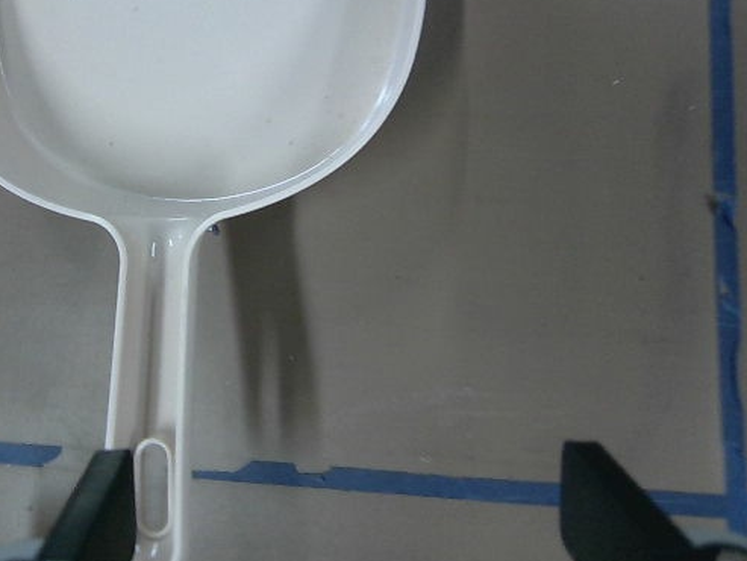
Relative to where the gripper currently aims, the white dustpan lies 2.9 inches to the left and 4.0 inches up.
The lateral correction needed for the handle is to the left.
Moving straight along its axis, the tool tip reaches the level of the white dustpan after 6.9 inches.
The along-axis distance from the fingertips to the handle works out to 3.8 inches.
